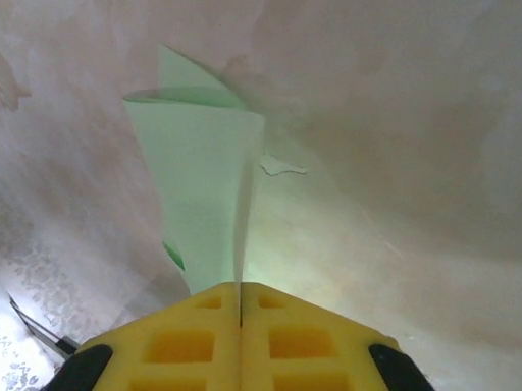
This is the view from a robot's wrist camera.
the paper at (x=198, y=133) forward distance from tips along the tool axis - 0.042 meters
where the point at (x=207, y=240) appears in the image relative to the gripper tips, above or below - above
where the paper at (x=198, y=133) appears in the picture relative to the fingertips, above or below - above
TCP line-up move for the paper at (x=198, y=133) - 0.012 meters to the left, 0.024 meters up
